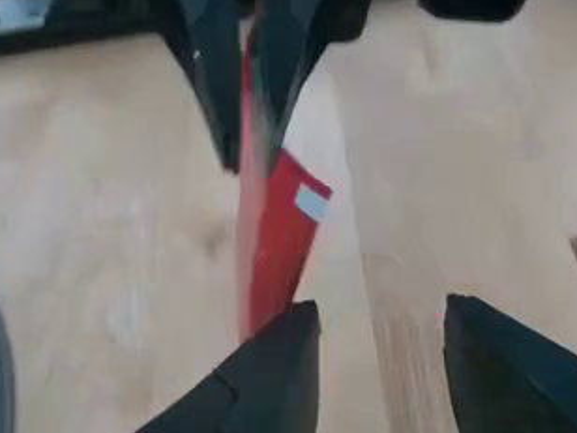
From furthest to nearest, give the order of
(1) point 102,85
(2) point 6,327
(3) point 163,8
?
(1) point 102,85
(2) point 6,327
(3) point 163,8

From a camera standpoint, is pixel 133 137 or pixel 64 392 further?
pixel 133 137

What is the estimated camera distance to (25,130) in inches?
15.97

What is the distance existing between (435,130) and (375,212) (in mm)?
70

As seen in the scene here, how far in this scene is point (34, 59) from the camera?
0.472m

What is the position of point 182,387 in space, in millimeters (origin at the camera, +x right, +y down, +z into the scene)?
(-44, 70, 254)

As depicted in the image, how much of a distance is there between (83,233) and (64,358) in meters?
0.077

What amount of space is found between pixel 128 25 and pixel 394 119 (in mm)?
233

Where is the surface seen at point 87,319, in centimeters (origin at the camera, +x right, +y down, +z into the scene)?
(-9.3, 4.8, 28.8)

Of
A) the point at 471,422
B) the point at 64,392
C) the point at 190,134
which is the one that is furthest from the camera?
the point at 190,134

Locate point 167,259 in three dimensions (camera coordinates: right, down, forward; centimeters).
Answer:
(-6.0, 2.1, 30.5)

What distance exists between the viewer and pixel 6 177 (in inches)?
14.70

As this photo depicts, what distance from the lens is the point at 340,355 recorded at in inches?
9.89

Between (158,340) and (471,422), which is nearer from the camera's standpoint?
(471,422)

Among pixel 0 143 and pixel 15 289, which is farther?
pixel 0 143

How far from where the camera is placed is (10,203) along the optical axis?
0.356 meters

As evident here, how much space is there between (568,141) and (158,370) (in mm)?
234

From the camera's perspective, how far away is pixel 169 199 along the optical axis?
33.5cm

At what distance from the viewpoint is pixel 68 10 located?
1.530ft

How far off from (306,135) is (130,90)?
0.140 metres

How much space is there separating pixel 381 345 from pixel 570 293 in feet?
0.274

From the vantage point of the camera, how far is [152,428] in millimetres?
64

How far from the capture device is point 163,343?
0.271 m
